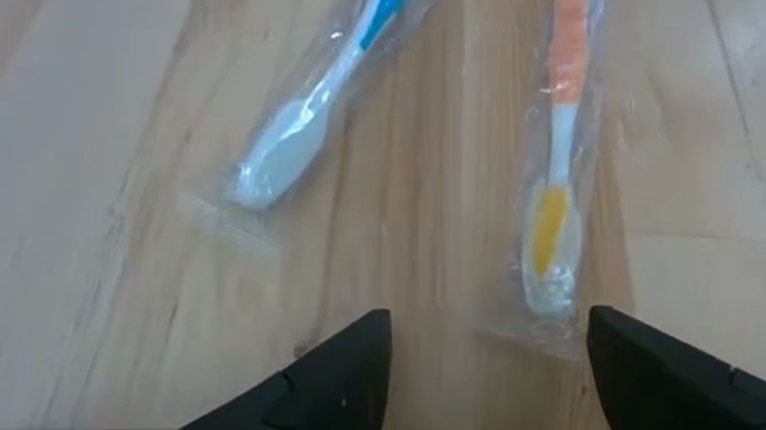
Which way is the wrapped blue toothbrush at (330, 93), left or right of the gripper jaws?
left

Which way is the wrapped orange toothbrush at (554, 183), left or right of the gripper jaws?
right

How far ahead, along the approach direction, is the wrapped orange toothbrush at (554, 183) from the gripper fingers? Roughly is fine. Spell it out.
thirty-five millimetres

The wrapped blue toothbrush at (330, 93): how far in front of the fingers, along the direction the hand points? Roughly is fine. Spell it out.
forty-two millimetres

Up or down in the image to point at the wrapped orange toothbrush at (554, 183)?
up

